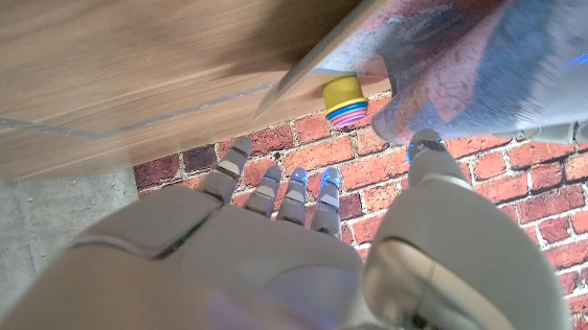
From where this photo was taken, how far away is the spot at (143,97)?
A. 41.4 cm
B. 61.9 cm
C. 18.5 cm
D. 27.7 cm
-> D.
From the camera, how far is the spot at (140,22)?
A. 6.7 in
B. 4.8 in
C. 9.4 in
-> A.
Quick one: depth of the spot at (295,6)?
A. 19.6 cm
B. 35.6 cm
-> A.
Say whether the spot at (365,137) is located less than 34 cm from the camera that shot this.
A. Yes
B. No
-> B.
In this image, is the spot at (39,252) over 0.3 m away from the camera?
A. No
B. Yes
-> B.
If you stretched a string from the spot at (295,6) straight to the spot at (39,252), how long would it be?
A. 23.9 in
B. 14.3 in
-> A.
